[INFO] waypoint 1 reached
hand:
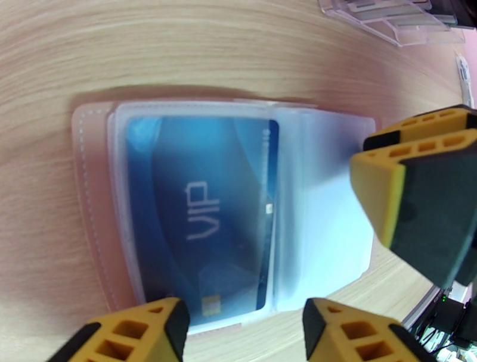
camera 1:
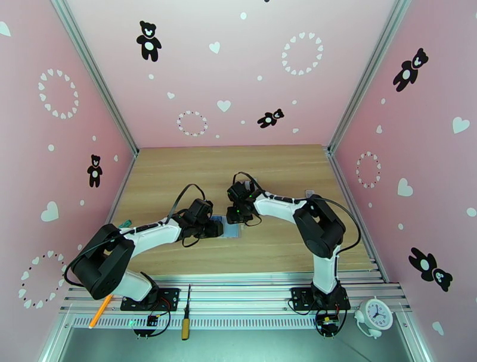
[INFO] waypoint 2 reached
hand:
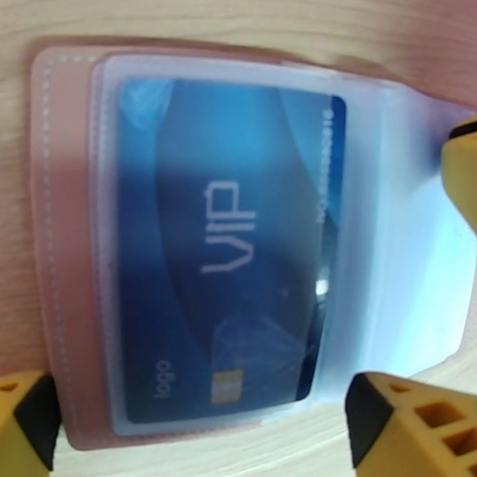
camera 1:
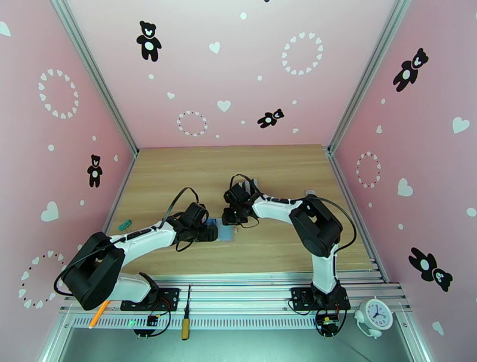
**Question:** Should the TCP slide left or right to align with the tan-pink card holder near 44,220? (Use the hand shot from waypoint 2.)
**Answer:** left

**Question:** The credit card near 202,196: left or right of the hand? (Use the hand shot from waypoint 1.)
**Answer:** left

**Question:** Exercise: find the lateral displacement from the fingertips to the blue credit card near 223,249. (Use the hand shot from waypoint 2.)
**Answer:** right by 0.4cm

